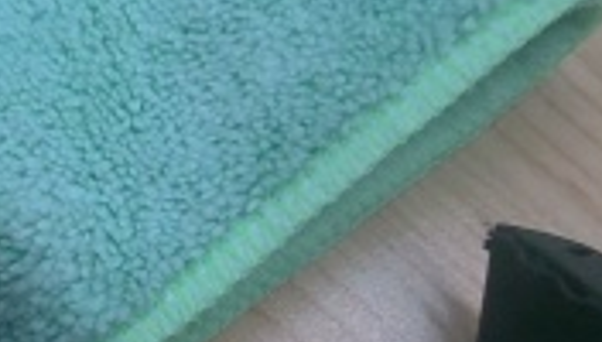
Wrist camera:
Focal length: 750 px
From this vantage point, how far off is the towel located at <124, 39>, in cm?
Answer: 10.0
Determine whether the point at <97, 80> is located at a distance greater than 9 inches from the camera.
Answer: No.
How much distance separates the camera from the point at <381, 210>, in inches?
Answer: 4.8
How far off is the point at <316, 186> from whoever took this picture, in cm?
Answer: 9.2
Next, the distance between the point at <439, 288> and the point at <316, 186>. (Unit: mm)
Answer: 34
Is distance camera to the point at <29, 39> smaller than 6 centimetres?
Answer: No.
